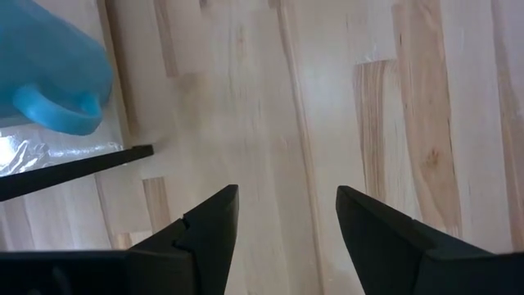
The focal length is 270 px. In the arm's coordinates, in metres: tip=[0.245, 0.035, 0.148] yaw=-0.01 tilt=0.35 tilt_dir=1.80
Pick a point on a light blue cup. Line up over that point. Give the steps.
Light blue cup: pixel (55, 66)
Spot straight below the gripper: (288, 167)
Gap right in the image: about -0.136 m
Gap up in the image: about 0.067 m
Image right, in the arm's axes = (cos(yaw), sin(yaw)) = (cos(-0.01), sin(-0.01)) = (1.000, -0.010)
Image up, in the arm's axes = (-sin(yaw), cos(yaw)) = (0.010, 1.000)
Move = gap right * image right + gap up * image up = -0.136 * (1.000, -0.010) + 0.067 * (0.010, 1.000) = (-0.135, 0.068) m
New position = tip + move = (0.245, 0.035) + (-0.135, 0.068) = (0.110, 0.103) m
Distance to move = sqrt((-0.135)^2 + 0.068^2) = 0.151 m
Lined up to begin with (within 0.02 m)? 0.151 >= 0.02, so no
